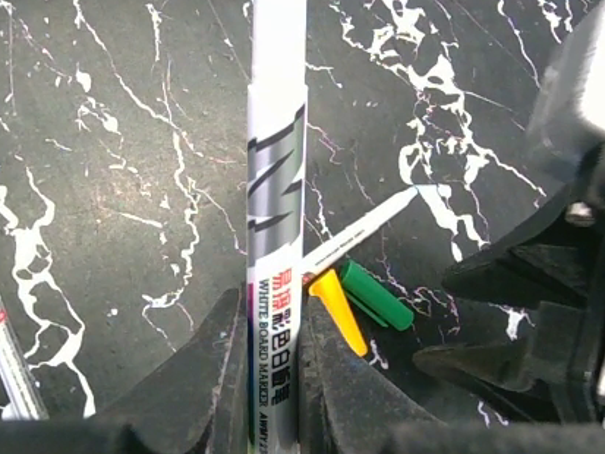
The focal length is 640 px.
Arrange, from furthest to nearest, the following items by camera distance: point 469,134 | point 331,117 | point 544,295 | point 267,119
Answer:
point 469,134 > point 331,117 > point 544,295 > point 267,119

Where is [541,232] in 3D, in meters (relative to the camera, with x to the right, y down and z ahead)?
(0.085, 0.002, 0.227)

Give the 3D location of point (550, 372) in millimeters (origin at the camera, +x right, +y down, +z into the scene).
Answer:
(66, 39, 172)

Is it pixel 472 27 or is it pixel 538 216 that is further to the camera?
pixel 472 27

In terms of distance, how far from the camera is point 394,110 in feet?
1.065

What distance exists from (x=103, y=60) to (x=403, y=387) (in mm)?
206

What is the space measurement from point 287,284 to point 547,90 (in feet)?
0.280

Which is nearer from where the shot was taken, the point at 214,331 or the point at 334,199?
the point at 214,331

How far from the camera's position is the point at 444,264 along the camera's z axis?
0.323m

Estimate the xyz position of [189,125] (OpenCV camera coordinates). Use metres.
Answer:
(-0.051, -0.046, 0.287)

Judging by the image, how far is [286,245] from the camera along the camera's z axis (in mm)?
111

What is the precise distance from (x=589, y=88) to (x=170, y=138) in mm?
191

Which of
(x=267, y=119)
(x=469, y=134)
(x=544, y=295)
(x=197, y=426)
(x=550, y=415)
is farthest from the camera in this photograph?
(x=469, y=134)

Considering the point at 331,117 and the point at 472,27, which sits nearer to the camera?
the point at 331,117

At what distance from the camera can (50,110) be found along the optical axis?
0.266 metres

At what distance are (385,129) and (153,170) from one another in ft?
0.390

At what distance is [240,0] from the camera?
0.993 feet

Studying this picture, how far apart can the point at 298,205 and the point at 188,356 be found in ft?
0.102

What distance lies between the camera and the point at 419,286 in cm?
31.7

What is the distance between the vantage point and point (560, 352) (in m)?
0.171

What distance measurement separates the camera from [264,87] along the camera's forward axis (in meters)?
0.100

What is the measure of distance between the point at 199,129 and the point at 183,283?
7.0cm

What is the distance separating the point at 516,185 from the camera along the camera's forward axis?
1.133ft
